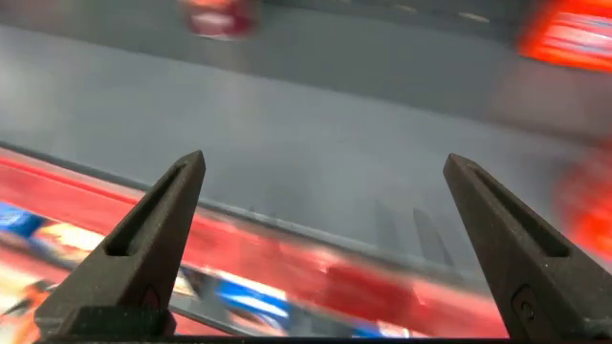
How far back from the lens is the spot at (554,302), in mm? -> Roughly 68 mm from the viewpoint.
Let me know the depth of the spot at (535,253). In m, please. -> It's 0.077 m away.
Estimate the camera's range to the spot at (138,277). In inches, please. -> Somewhere near 2.8 in.
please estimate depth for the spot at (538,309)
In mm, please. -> About 73 mm.
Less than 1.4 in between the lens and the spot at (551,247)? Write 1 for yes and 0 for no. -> 0
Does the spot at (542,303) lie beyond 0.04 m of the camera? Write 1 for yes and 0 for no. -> 1
